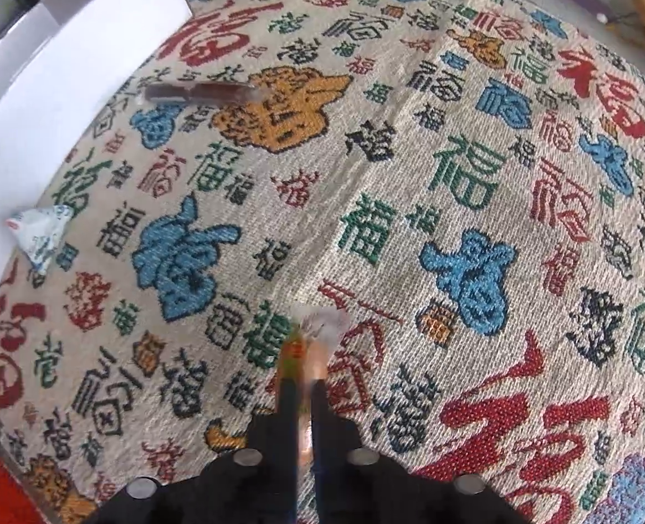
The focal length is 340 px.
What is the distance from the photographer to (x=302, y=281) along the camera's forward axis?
0.185 meters

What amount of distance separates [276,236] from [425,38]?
0.225 meters

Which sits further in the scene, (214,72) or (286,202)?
(214,72)

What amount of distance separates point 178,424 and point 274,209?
13.9 cm

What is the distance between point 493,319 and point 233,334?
144 millimetres

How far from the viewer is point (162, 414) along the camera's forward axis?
16.8 centimetres

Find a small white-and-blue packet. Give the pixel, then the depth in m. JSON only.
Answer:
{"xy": [41, 234], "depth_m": 0.203}

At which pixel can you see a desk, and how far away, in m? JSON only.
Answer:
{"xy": [468, 167], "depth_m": 0.200}

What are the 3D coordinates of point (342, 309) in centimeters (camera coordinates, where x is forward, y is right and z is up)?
(18.0, 1.1, -2.5)

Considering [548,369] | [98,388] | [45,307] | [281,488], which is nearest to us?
[281,488]

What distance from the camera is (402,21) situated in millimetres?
258

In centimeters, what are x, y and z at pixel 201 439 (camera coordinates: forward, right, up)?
(16.1, -6.6, -9.7)

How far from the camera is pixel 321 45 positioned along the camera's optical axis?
0.251 metres

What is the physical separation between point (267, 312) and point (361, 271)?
0.056m

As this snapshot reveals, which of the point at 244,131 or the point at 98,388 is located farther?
the point at 244,131

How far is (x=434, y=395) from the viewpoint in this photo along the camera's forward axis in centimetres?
16.1

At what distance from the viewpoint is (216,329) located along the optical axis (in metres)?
0.183

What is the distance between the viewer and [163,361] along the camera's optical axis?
0.179m

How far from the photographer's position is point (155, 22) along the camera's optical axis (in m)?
0.262
